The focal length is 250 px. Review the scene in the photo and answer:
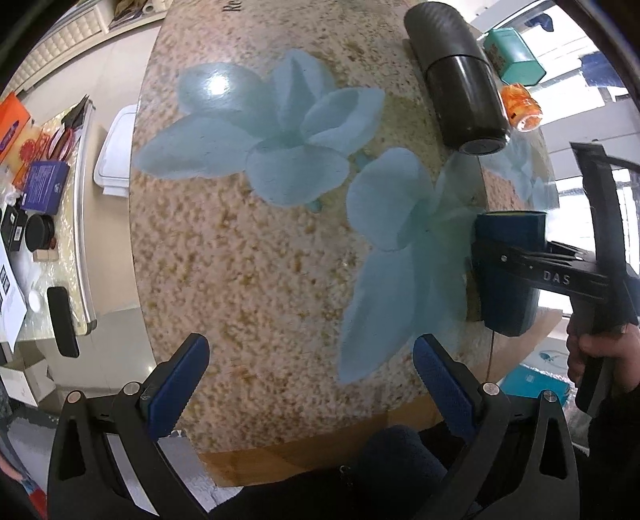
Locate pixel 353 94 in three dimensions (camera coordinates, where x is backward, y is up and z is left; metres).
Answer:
(-0.169, 0.145, -0.032)

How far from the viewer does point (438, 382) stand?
0.270 feet

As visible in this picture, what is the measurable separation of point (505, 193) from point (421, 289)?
18.6cm

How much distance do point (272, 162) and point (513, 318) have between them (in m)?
0.245

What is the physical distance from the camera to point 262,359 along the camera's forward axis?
0.159 m

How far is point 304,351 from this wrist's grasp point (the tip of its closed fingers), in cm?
4.4

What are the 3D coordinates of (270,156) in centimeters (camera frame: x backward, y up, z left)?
(-15.5, 7.5, 3.1)

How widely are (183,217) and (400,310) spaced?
173 mm

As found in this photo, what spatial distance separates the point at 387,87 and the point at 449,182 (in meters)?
0.109

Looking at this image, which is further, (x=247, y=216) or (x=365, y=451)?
(x=365, y=451)

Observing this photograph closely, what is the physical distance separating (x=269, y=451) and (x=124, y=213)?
645 mm

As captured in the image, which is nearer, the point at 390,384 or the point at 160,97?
the point at 160,97

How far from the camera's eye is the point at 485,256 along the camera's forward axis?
18.3cm

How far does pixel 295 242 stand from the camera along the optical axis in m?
0.162

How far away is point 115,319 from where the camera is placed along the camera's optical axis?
523mm

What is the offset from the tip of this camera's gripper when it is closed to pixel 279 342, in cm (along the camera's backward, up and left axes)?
(-3.1, -1.8, 2.4)

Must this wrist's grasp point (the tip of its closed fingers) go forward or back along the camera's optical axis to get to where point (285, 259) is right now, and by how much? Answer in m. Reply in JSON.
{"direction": "forward", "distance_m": 0.030}

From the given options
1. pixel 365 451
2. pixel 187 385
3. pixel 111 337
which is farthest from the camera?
pixel 111 337

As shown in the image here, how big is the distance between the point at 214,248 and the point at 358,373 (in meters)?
0.140

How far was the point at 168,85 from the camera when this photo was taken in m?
0.129

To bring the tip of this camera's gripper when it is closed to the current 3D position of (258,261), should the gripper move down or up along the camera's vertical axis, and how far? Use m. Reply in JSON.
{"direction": "up", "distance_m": 0.038}

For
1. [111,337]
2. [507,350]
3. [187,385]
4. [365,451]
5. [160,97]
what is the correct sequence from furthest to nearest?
[111,337]
[507,350]
[365,451]
[160,97]
[187,385]

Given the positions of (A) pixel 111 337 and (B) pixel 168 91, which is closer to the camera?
(B) pixel 168 91

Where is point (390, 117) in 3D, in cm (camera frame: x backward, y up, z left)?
(-17.9, 12.9, -6.6)

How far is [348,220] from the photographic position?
0.561 ft

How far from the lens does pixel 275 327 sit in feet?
0.526

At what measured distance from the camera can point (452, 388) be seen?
7.1 centimetres
